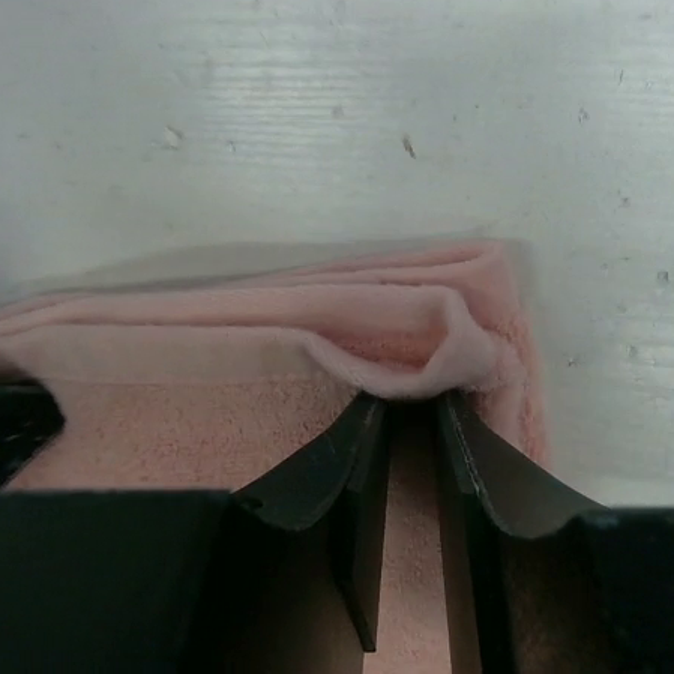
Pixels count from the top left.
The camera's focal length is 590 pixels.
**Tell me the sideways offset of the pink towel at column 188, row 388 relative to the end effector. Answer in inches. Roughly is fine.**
2 in to the left

